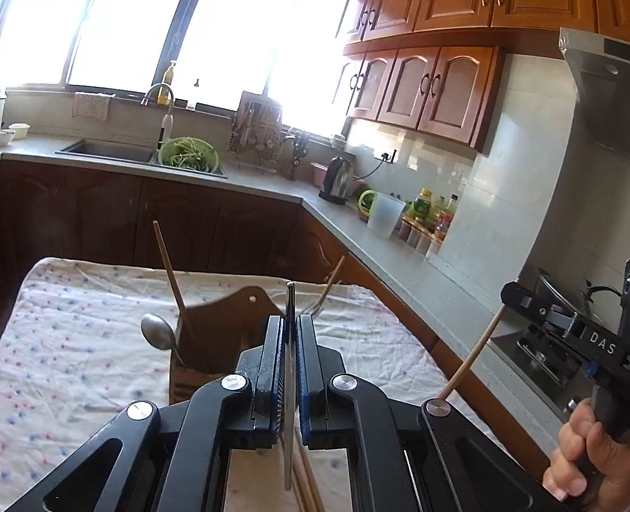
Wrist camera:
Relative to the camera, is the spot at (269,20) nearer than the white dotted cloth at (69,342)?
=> No
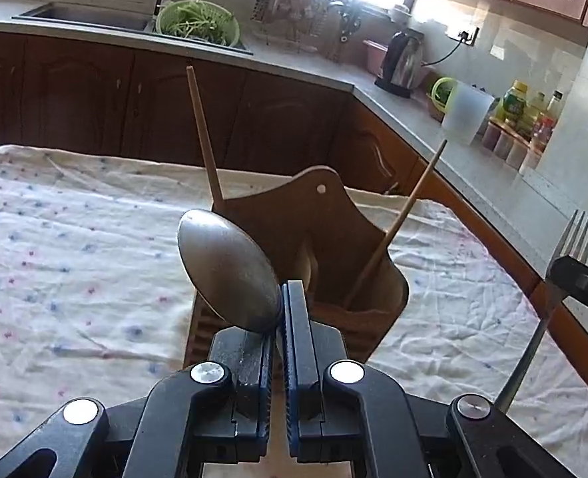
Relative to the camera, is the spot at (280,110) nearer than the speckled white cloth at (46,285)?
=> No
